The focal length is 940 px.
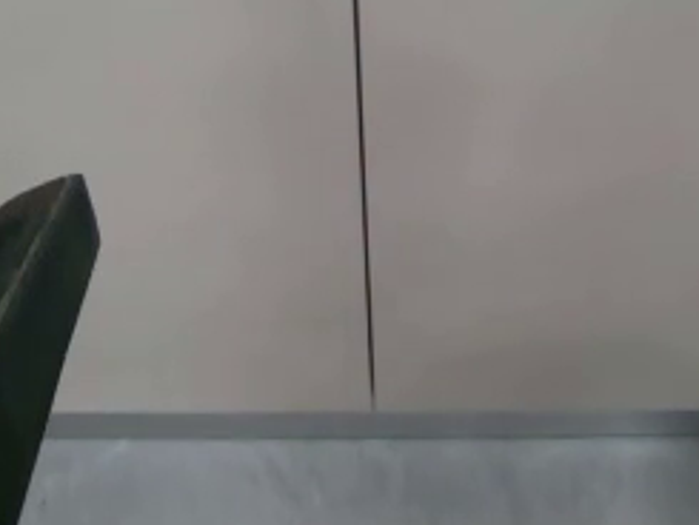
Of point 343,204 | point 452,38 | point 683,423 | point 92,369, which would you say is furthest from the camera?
point 683,423

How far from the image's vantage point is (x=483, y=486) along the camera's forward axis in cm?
87.0

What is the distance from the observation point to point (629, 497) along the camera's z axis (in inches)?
33.74

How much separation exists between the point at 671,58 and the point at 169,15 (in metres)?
0.294

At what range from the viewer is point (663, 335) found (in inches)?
28.44

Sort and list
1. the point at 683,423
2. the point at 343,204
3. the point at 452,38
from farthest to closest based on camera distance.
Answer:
the point at 683,423, the point at 343,204, the point at 452,38

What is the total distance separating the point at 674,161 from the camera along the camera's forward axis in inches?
23.60

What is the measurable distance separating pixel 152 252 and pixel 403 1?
10.40 inches

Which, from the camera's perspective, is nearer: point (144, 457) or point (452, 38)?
point (452, 38)

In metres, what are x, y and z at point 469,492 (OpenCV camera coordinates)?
(0.112, 0.214, 0.868)

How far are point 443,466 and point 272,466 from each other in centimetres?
16.2

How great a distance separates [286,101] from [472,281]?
203 mm

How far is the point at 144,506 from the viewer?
0.864 meters

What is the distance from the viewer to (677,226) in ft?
2.101

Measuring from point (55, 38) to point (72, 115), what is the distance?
0.182 feet

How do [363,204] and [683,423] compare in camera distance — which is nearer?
[363,204]

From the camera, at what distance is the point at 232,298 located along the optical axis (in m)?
0.699

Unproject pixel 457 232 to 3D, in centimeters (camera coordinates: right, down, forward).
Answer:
(7.6, -2.1, 65.0)

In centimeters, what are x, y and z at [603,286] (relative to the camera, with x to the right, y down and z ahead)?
(18.8, 1.8, 68.5)

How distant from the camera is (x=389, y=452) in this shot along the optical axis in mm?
900

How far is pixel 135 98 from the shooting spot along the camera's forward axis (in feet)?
1.878

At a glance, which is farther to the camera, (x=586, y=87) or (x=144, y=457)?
(x=144, y=457)

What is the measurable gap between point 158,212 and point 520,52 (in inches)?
10.42
